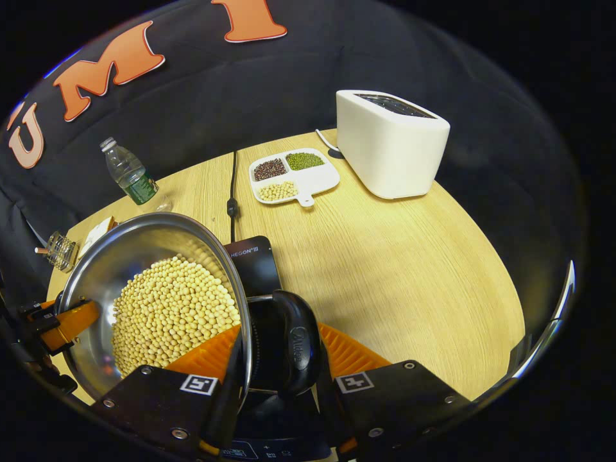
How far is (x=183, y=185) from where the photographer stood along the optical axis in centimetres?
41.9

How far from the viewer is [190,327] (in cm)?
13.9

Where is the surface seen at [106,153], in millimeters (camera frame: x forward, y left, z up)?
(200, 309, 161)

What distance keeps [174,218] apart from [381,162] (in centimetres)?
25.3

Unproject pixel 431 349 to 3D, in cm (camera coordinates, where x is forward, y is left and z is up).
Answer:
(16.4, -14.2, -13.4)

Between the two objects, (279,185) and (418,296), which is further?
(279,185)

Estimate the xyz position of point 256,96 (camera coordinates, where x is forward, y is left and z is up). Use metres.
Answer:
(0.422, 0.106, 0.389)

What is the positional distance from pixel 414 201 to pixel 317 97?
1.350 ft

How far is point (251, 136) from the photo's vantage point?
0.507 meters

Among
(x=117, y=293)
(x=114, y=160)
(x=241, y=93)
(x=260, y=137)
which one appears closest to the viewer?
(x=117, y=293)

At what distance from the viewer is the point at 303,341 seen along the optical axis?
3.87 inches

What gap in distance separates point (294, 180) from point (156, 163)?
42.5 cm

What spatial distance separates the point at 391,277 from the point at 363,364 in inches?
6.53

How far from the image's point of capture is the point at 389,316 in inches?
7.78

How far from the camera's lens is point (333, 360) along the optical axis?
3.35 inches

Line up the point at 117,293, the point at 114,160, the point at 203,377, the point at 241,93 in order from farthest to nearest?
the point at 241,93, the point at 114,160, the point at 117,293, the point at 203,377

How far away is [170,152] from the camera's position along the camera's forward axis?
45.1 centimetres

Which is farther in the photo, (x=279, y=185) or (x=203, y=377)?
(x=279, y=185)

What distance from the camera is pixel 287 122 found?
1.680ft

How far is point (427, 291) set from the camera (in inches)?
8.31

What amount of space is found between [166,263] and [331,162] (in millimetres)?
345

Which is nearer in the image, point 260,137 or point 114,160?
point 114,160

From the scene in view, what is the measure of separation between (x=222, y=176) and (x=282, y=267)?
289 mm
